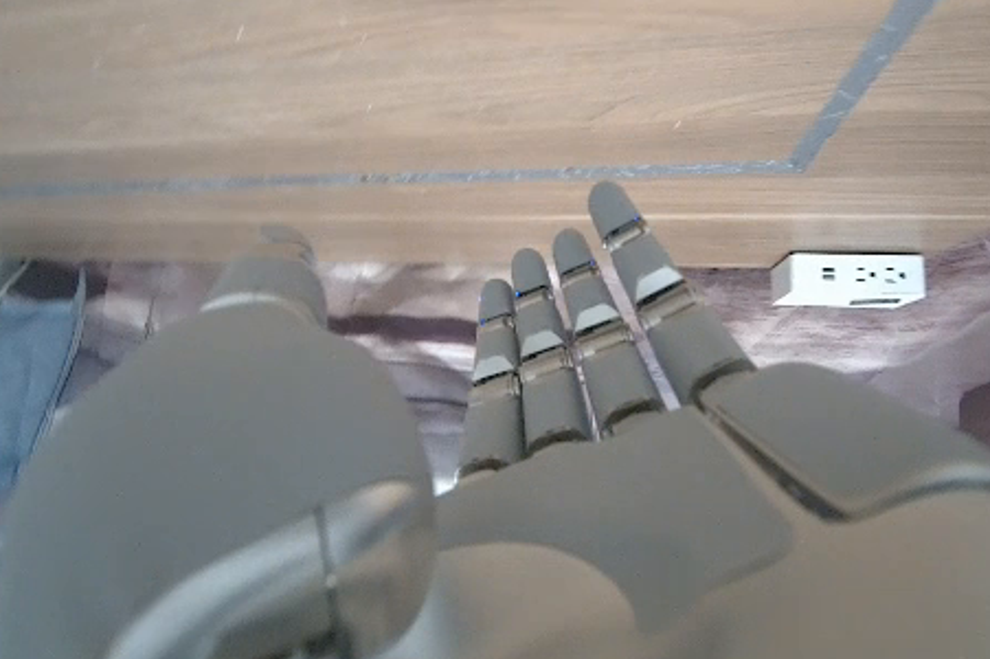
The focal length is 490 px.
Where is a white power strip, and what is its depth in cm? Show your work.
Pixel: (848, 275)
Edge pixels: (847, 305), (849, 253)
Size in the image = √((849 − 847)² + (305 − 253)²) = 52 px
Actual size ≈ 5.6 cm
Distance = focal length × actual size / size in the image = 490 × 5.6 / 52 = 52.8 cm
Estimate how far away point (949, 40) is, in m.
0.26
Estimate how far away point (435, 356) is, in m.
0.69
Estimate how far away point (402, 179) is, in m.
0.46
